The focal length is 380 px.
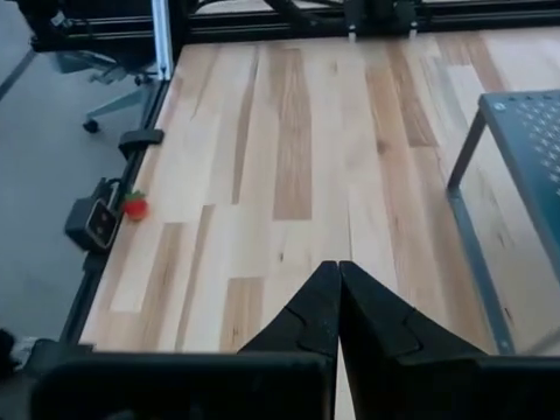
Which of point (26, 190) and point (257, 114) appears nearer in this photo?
point (257, 114)

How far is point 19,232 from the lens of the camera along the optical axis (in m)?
1.491

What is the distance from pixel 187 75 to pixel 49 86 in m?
1.914

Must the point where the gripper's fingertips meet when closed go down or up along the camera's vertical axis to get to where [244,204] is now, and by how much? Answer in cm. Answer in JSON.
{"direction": "up", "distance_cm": 2.5}

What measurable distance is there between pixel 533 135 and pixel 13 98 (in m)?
2.518

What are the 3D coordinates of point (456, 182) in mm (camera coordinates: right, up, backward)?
(212, 33, -441)

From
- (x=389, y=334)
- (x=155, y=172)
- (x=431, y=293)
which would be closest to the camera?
(x=389, y=334)

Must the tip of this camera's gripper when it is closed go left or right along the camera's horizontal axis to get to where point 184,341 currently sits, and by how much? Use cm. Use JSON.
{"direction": "left", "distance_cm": 10.9}

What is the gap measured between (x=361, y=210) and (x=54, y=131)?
1.907 metres

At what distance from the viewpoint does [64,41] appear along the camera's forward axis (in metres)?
0.724

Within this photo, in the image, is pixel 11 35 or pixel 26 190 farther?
pixel 11 35

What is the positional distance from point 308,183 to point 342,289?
39.8 cm

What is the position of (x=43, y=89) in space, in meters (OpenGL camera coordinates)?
(-1.287, 0.660, -2.143)

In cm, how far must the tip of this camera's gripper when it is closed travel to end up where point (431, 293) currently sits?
30.7

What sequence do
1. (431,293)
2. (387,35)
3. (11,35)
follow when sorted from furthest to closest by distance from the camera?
1. (11,35)
2. (387,35)
3. (431,293)

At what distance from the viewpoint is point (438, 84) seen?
575 mm

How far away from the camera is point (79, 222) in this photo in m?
0.408

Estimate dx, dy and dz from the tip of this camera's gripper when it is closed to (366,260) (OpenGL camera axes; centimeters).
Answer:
(7.7, -3.6, -29.7)

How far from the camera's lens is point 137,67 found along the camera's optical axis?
0.741m

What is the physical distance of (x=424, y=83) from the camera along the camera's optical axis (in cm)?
58.0

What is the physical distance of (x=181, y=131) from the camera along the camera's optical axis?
56.3cm

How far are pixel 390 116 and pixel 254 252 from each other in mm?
287

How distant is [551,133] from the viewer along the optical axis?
0.305 meters

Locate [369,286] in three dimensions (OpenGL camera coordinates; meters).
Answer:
(0.020, -0.017, -0.085)

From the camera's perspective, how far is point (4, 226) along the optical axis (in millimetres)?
1545

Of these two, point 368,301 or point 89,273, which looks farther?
point 89,273

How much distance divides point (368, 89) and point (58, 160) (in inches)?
64.01
